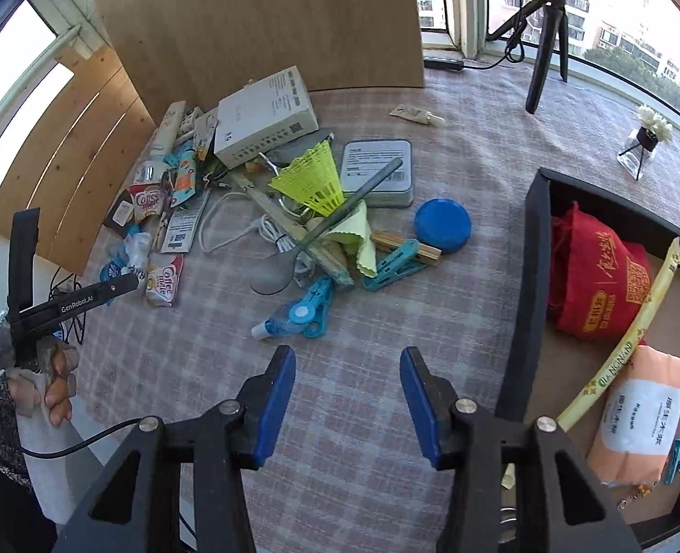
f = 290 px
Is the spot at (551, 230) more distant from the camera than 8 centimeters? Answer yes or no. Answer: Yes.
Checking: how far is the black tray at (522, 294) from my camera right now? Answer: ~19.1 centimeters.
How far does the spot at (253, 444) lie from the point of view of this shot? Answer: ~6.5 centimeters.
